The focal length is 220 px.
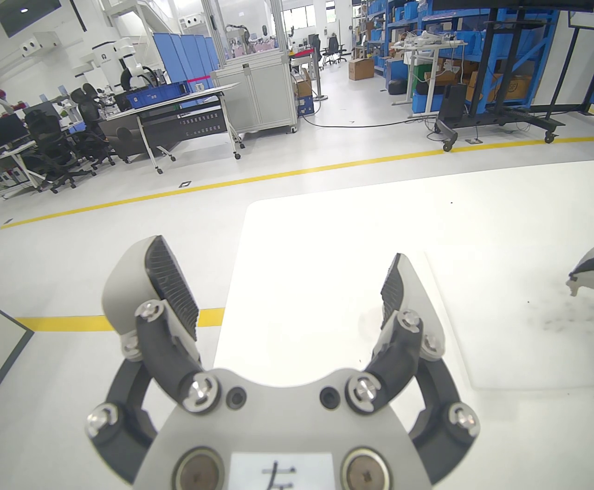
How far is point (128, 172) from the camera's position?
9.979ft

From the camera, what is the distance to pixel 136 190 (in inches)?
99.74

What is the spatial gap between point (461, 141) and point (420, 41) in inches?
58.27

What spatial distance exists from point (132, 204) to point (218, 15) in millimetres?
2257

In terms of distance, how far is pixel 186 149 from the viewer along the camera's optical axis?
3191mm

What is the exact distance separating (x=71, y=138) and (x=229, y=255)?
414.3 cm

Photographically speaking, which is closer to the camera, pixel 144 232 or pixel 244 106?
pixel 144 232

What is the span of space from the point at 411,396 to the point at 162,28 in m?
7.832

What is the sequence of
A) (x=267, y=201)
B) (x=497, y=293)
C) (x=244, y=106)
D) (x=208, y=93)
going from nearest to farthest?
1. (x=497, y=293)
2. (x=267, y=201)
3. (x=208, y=93)
4. (x=244, y=106)

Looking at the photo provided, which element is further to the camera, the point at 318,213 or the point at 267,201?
the point at 267,201

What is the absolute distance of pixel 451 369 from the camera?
0.763 feet

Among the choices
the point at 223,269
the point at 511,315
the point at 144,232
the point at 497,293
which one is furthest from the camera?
the point at 144,232

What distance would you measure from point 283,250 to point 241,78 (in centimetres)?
305.0

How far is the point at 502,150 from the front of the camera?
1.815m

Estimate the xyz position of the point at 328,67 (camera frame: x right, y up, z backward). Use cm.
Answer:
(107.2, 471.2, -569.1)

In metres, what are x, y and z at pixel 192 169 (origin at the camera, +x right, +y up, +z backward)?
(-1.157, 0.915, -2.649)

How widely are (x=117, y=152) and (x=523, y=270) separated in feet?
14.399

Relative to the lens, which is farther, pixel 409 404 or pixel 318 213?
pixel 318 213

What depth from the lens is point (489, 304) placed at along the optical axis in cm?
27.0

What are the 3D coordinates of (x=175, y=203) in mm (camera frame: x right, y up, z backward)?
(-1088, 399, -2112)

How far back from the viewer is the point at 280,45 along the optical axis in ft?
9.145

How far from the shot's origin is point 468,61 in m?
2.357

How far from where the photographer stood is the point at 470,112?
6.721 ft
